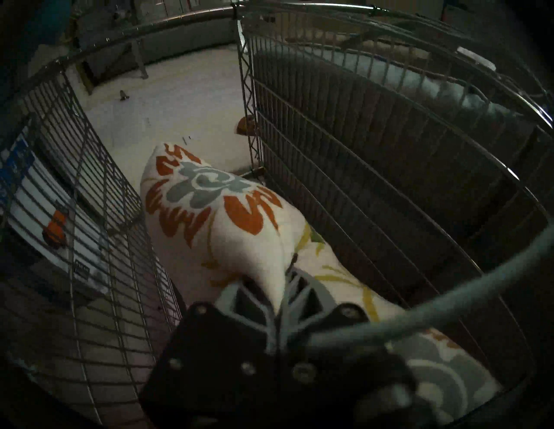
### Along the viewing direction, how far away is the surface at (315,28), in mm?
230 mm

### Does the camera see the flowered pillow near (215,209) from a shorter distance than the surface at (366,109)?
yes

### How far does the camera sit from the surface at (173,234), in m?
0.121 m

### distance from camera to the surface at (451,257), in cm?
20.5 cm

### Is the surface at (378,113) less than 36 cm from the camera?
yes

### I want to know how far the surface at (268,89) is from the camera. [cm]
40.6 cm

